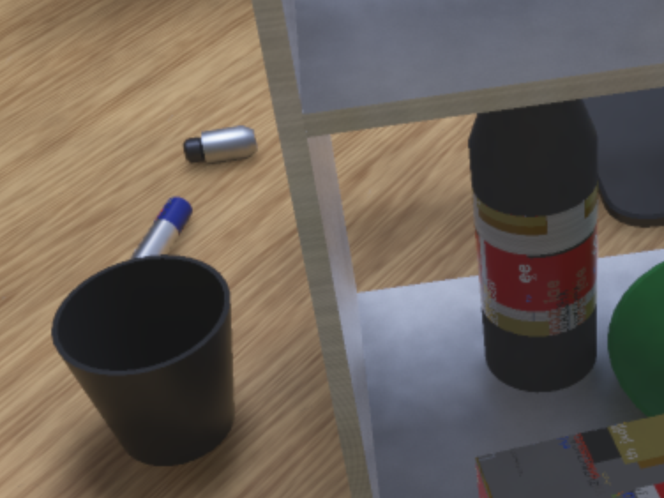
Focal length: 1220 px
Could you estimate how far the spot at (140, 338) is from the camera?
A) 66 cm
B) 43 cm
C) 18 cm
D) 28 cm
A) 66 cm
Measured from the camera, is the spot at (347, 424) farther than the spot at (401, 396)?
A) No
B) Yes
A) No
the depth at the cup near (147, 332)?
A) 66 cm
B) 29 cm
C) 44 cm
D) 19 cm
A) 66 cm
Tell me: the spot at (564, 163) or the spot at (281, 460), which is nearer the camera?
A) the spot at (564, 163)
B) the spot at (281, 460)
A) the spot at (564, 163)
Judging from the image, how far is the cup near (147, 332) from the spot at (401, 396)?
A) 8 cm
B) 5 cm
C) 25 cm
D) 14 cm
D) 14 cm
